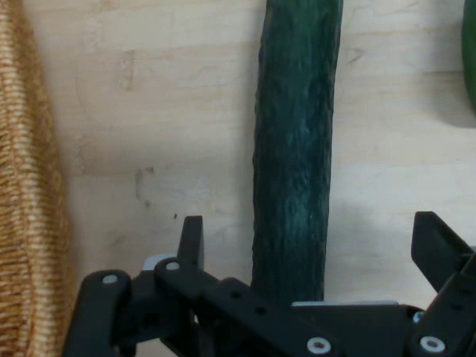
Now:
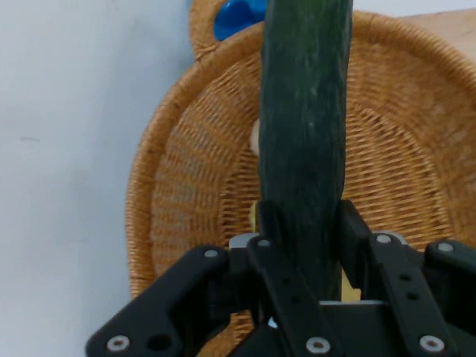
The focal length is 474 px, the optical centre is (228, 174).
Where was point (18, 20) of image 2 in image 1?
out of view
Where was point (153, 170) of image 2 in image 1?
out of view
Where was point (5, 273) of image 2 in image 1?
out of view
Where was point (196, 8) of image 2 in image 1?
out of view
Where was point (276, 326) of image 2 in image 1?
on the gripper
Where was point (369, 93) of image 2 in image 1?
out of view
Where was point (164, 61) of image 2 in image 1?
out of view
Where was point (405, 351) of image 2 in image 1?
on the gripper
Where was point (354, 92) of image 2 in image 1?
out of view
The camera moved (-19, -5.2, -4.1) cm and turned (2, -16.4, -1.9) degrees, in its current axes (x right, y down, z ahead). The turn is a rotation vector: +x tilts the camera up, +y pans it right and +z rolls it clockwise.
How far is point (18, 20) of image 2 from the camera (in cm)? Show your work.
In image 1: out of view, so can't triangulate
Depth by eye ≈ 41.6 cm
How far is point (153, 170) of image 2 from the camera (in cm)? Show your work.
In image 1: out of view, so can't triangulate
Depth by eye ≈ 36.6 cm
